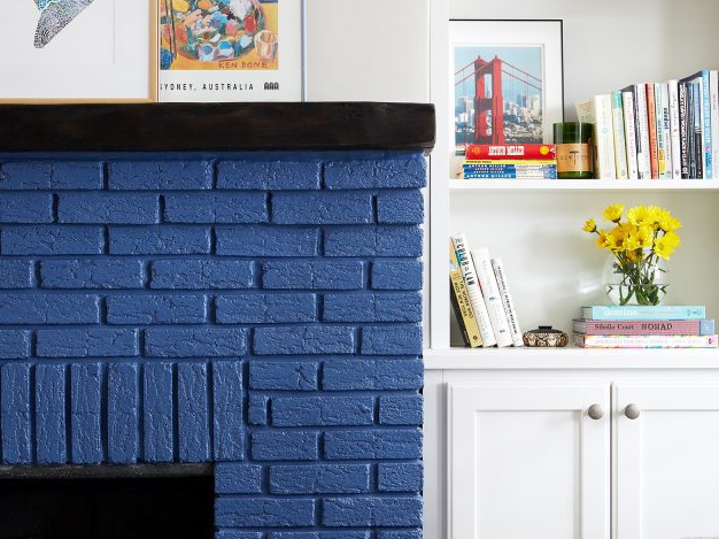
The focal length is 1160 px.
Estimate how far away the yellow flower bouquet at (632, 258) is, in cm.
282.0
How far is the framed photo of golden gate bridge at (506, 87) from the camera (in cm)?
296.3
